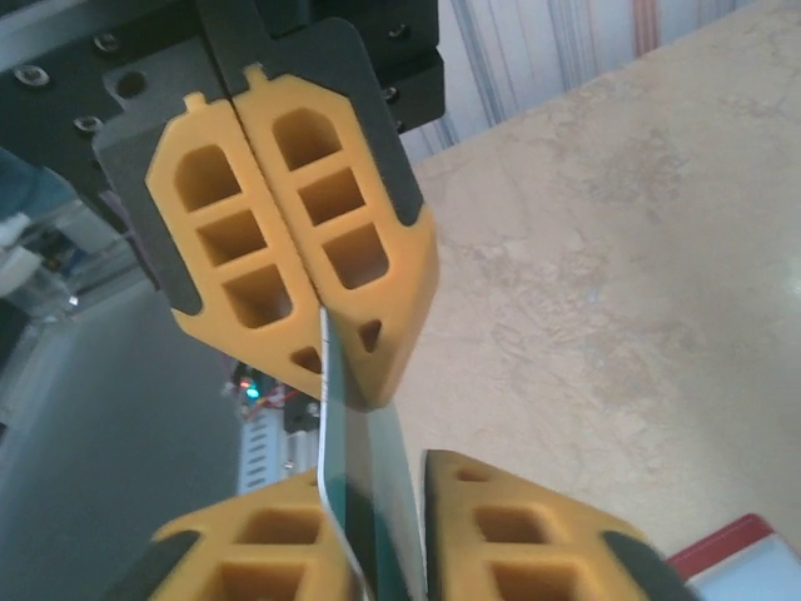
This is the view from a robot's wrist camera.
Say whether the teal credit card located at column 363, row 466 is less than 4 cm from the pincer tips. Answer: Yes
